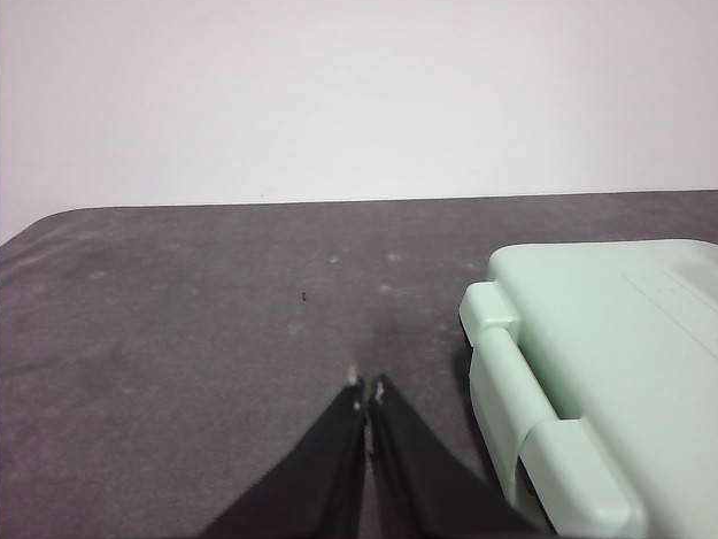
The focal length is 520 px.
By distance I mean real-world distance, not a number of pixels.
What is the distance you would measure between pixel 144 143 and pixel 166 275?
0.815 ft

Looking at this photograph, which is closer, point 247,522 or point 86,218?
point 247,522

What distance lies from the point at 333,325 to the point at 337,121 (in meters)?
0.35

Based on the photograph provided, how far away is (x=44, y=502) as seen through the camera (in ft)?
0.92

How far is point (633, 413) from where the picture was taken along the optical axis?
0.668 feet

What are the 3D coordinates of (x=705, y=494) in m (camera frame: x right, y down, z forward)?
(0.113, 0.073, 0.167)

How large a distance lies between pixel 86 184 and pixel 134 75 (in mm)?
162

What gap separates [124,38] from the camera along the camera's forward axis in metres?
0.63

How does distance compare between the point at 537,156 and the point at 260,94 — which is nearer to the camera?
the point at 260,94

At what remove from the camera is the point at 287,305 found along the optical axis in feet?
1.53

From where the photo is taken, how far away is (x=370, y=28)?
0.64 meters

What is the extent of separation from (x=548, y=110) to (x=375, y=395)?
2.241 feet

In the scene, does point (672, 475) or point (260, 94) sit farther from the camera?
point (260, 94)

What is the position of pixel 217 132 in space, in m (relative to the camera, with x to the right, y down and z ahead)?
(-0.184, -0.178, 0.685)

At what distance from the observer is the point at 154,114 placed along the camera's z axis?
670mm

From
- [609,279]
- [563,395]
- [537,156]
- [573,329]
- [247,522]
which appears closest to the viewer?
[247,522]

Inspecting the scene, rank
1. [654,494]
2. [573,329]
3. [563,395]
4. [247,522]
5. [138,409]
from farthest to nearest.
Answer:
[138,409], [573,329], [563,395], [654,494], [247,522]

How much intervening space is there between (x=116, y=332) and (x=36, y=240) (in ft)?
0.88

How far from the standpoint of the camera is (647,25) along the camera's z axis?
2.161 ft

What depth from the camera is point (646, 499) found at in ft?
0.57

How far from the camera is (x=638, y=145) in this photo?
730 millimetres

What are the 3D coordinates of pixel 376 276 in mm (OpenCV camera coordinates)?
(17, 7, 517)
